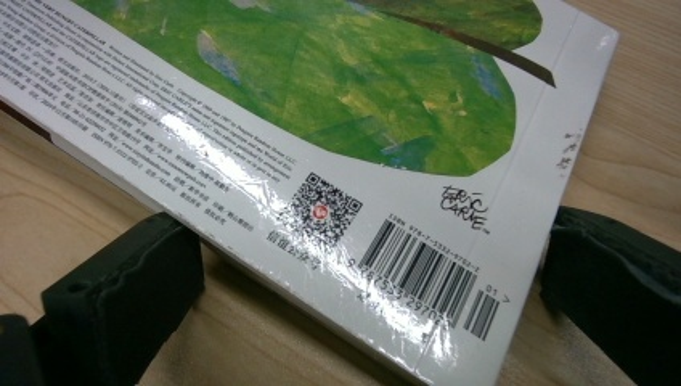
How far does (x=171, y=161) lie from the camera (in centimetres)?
8.9

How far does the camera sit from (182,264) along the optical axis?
0.074 meters

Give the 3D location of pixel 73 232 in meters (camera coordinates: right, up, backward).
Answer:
(-0.079, -0.012, -0.103)

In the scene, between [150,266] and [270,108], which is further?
[270,108]

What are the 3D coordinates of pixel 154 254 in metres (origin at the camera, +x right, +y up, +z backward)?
(-0.035, -0.012, -0.065)

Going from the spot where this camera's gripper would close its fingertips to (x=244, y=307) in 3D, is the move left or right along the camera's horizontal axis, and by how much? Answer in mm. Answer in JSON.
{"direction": "left", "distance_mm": 34}

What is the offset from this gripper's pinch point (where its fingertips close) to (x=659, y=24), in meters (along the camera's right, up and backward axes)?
(0.122, 0.075, -0.029)

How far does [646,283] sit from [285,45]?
0.094 metres

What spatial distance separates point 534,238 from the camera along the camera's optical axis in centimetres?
7.5

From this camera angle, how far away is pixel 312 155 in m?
0.092

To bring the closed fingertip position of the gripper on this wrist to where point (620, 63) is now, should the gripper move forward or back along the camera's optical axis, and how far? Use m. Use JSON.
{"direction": "forward", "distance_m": 0.020}

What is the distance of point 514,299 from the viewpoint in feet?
0.250

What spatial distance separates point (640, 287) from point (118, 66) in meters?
0.135

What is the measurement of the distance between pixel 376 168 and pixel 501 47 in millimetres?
62

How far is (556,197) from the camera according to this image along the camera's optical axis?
0.268 ft

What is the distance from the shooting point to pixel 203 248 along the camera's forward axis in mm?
100

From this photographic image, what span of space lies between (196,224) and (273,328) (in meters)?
0.036

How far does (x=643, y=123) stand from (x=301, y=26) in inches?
4.74

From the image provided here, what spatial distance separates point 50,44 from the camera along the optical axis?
4.04 inches

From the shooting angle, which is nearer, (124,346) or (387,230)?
(124,346)

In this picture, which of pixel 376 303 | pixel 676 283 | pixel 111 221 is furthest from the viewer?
pixel 111 221

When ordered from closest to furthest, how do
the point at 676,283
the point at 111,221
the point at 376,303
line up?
the point at 676,283 < the point at 376,303 < the point at 111,221

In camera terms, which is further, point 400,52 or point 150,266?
point 400,52

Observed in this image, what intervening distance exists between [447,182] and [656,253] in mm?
42

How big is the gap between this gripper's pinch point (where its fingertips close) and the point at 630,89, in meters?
0.109

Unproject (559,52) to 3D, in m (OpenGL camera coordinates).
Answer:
(0.072, 0.046, -0.112)

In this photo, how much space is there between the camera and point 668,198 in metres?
0.107
